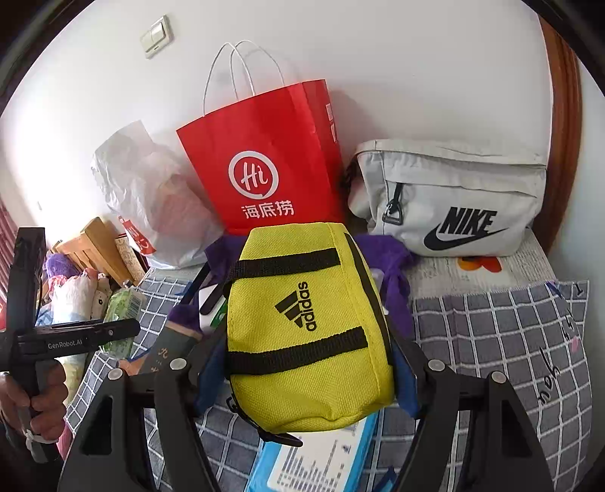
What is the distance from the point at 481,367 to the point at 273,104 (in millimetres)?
420

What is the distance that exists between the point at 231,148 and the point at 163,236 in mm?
212

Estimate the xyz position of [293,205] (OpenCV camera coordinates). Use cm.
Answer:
(-2.3, -8.3, 36.1)

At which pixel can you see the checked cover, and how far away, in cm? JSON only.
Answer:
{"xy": [499, 340], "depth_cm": 21.2}

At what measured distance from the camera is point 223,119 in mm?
277

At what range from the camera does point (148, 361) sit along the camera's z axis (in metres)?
0.240

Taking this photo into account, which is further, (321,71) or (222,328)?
(321,71)

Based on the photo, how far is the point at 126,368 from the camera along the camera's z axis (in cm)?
29.7

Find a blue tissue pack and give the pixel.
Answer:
(321,462)

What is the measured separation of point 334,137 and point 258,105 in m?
0.142

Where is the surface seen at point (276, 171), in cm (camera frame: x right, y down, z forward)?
(-4.6, -12.6, 32.4)

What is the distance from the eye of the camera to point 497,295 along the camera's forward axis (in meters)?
0.254

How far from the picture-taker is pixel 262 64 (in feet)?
0.980

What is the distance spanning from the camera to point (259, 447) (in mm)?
196

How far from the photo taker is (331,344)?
0.303 ft

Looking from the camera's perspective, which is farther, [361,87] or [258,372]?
[361,87]

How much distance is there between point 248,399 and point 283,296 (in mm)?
51

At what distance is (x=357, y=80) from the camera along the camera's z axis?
29.9 cm

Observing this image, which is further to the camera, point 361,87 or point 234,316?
point 361,87
